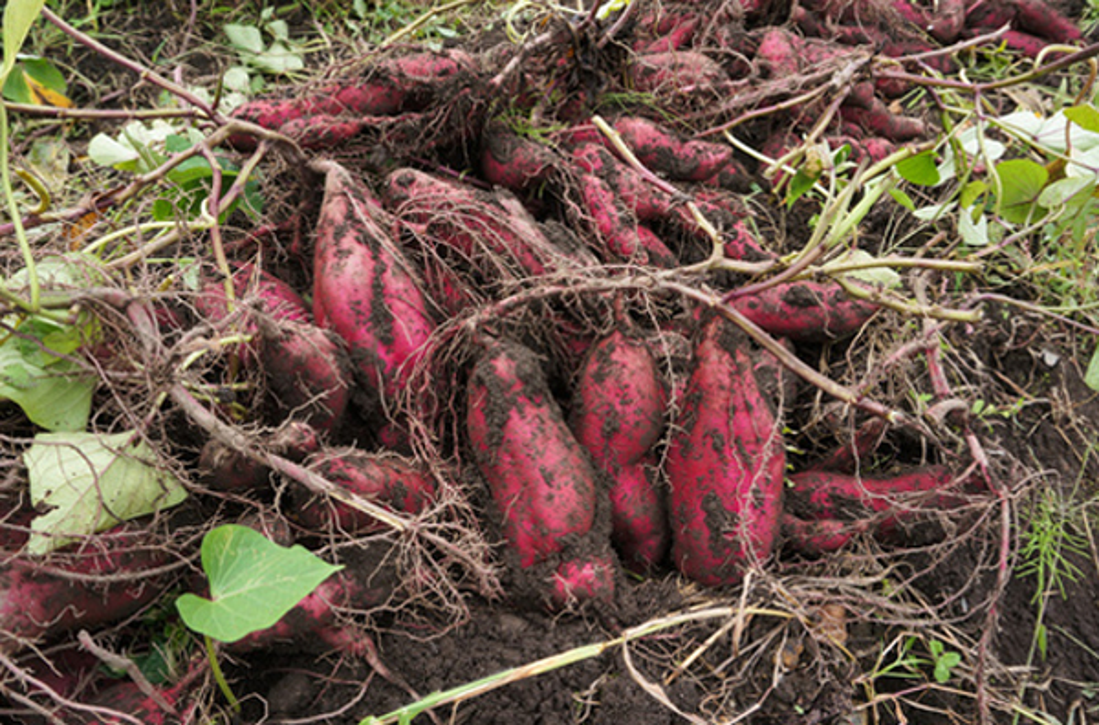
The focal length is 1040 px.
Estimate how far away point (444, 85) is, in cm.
86.4
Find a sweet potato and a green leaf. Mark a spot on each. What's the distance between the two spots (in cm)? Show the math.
Sweet potato: pixel (724, 464), depth ≈ 74.0 cm
Green leaf: pixel (250, 583), depth ≈ 59.1 cm
Offset across the image ≈ 29.9 cm
Depth offset = 74.0 - 59.1 = 14.9 cm
Total distance = √(offset across the image² + depth offset²) = √(29.9² + 14.9²) = 33.4 cm
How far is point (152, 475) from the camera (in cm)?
67.0
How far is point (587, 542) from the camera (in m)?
0.726
